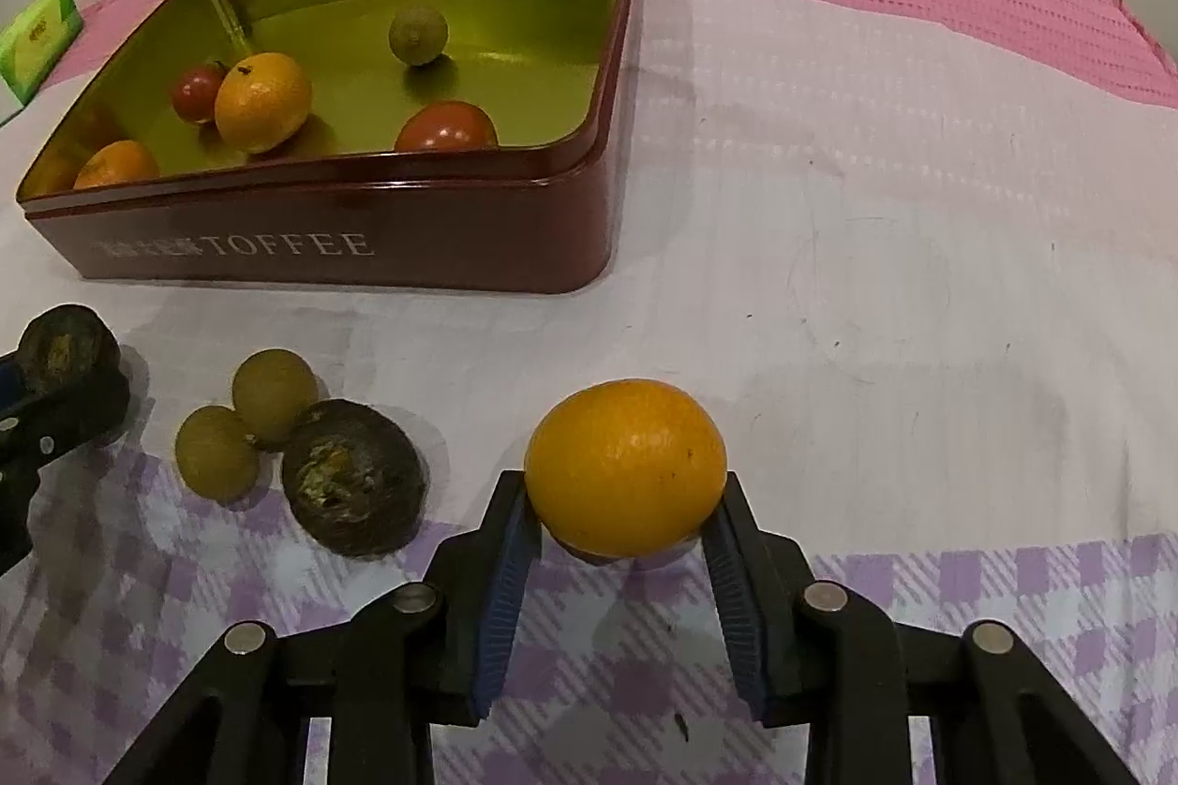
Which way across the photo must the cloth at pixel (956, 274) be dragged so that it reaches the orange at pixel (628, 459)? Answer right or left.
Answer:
left
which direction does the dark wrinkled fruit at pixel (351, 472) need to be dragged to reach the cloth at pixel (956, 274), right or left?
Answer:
right
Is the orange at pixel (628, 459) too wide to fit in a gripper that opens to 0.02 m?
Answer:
yes
